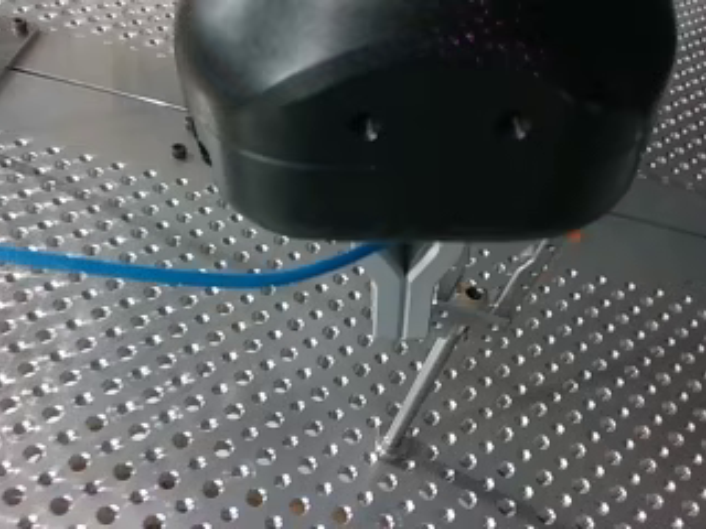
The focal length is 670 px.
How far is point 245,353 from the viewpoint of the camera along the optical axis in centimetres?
34.9

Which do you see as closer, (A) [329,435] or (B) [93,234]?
(A) [329,435]

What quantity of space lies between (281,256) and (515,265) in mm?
154

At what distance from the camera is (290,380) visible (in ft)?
1.129

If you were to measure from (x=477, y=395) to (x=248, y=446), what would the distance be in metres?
0.127

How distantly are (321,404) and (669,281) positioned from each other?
266mm

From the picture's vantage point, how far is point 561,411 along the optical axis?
1.200 ft

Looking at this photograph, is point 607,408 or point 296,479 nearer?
point 296,479

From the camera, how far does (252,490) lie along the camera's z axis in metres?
0.303

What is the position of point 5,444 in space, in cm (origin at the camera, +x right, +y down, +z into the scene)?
(-15.4, 8.0, 29.5)

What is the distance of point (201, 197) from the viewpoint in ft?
1.378

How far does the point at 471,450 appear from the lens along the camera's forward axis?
1.111 feet

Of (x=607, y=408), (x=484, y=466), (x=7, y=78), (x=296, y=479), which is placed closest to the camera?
(x=296, y=479)

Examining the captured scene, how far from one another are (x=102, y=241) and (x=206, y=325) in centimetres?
8.2

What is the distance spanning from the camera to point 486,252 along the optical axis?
17.45 inches

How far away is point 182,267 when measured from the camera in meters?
0.378

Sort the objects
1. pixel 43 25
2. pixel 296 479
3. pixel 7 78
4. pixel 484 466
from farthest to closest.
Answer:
pixel 43 25 → pixel 7 78 → pixel 484 466 → pixel 296 479

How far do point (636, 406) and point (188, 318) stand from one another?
0.254 m

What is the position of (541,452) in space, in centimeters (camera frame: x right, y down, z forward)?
(9.8, 9.8, 34.5)

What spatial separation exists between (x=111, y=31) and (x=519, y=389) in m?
0.395

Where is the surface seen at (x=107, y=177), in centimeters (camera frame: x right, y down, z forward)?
(-15.1, -5.4, 41.5)

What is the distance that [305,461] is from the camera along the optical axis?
0.319m

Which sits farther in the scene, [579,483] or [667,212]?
[667,212]
